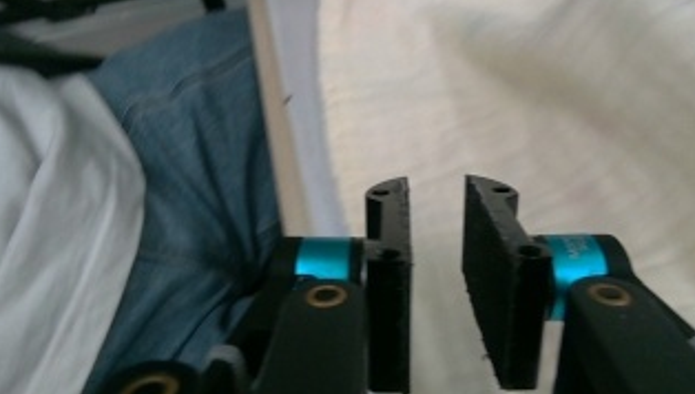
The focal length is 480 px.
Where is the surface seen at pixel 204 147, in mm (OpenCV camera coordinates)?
(-91, -32, 319)

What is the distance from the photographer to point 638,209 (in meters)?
0.145

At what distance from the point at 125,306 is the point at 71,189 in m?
0.064

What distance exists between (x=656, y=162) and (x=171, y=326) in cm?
23.8

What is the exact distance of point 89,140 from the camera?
0.281m

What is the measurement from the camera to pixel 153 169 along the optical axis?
30.8 centimetres

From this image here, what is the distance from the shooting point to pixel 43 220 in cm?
23.5

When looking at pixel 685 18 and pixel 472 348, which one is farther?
pixel 685 18

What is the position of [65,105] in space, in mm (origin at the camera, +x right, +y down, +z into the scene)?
(-160, -52, 287)

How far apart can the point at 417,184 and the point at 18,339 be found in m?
0.184

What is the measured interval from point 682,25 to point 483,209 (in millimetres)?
158

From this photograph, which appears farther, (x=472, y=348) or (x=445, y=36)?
(x=445, y=36)

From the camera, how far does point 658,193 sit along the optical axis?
0.147 meters

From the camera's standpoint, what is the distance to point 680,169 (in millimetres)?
150

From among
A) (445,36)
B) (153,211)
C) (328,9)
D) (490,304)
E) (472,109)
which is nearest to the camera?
(490,304)

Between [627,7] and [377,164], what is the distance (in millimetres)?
128

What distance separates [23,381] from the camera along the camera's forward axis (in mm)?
212

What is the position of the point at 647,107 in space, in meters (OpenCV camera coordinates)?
(0.108, -0.033, 0.165)

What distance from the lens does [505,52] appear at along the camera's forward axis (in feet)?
0.631

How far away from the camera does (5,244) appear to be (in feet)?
0.745

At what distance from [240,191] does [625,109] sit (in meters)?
0.231

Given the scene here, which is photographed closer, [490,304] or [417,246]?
[490,304]

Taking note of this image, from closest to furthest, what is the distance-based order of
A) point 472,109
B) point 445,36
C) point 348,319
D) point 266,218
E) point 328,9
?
1. point 348,319
2. point 472,109
3. point 445,36
4. point 328,9
5. point 266,218
